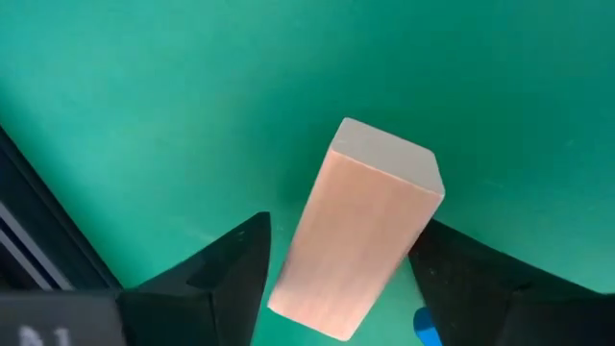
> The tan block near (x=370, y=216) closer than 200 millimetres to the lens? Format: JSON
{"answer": true}
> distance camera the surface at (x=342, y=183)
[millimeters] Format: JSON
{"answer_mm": 78}
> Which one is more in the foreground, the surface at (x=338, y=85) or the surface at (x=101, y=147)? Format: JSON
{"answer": "surface at (x=338, y=85)"}
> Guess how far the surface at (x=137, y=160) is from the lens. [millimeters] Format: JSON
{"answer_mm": 115}
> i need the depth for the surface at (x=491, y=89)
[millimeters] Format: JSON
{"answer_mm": 82}
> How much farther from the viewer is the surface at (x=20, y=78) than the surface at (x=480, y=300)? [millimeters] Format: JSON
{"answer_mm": 43}
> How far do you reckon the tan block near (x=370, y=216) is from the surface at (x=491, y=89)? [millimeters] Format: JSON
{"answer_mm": 47}
